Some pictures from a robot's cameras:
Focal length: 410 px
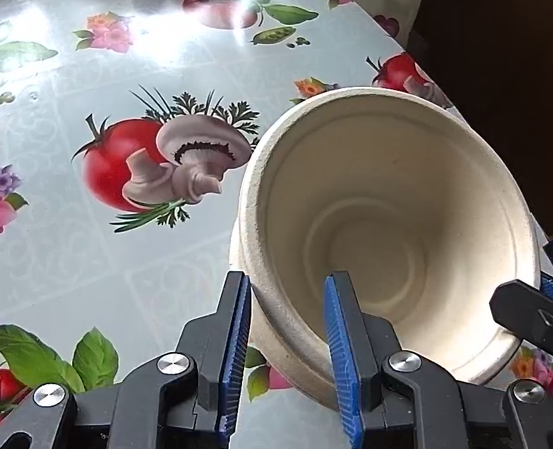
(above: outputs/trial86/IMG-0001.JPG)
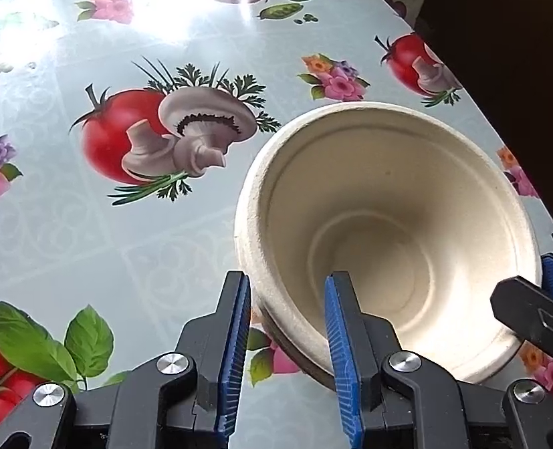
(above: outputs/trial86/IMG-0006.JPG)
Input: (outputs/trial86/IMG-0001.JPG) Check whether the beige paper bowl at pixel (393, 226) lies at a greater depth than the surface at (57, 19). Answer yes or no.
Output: No
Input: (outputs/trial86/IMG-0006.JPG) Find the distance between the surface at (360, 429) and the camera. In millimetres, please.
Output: 70
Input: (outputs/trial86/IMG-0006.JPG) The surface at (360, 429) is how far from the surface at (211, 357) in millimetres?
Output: 35
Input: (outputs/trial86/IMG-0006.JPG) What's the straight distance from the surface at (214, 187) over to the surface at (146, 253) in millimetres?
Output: 52
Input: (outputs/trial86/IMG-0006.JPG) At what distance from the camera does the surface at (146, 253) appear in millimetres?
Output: 181
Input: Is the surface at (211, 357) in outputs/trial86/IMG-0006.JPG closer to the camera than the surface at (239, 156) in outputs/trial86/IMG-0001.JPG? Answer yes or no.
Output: Yes
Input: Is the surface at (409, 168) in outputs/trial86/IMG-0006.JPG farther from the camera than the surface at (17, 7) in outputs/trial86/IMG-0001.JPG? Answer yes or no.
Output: No
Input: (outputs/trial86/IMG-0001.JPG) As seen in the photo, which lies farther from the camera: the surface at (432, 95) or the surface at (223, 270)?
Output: surface at (432, 95)
